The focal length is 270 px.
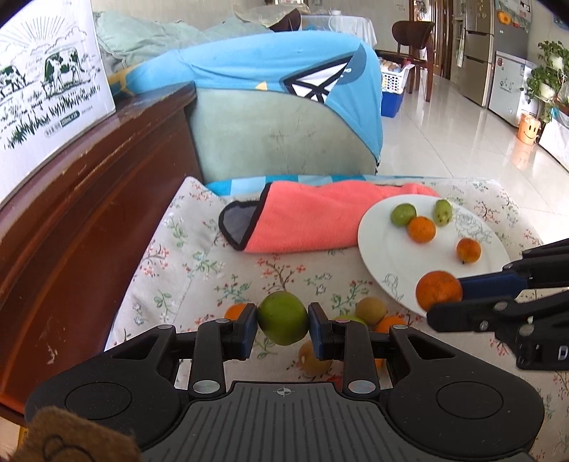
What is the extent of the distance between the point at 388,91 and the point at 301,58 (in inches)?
58.78

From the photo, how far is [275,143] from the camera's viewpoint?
1.373 feet

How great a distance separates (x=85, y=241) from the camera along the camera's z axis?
0.622 feet

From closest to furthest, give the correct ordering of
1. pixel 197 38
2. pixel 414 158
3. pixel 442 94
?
1. pixel 197 38
2. pixel 414 158
3. pixel 442 94

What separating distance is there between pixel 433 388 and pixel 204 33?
1.21m

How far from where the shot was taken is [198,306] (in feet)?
0.87

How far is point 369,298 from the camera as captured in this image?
22.7 cm

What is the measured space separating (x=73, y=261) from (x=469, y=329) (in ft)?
0.95

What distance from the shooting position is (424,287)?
150 millimetres

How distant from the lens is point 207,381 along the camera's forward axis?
0.204ft

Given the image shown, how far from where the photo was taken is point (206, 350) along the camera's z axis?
0.261 ft

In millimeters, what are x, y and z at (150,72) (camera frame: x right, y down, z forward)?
(-230, -296, 338)

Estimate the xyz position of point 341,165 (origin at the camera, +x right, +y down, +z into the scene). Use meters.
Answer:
(0.097, -0.139, 0.436)

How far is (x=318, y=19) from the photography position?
166.3cm

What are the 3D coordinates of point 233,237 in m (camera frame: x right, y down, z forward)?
(-0.065, -0.011, 0.334)

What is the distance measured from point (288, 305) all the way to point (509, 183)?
59.43 inches

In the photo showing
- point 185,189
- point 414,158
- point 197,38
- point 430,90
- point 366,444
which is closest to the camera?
point 366,444

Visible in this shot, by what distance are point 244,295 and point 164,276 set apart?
94 mm

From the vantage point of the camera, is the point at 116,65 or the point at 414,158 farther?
the point at 414,158

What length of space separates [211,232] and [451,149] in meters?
1.47

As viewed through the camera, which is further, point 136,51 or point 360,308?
point 136,51

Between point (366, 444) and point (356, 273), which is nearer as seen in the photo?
point (366, 444)

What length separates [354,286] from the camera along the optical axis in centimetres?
26.6
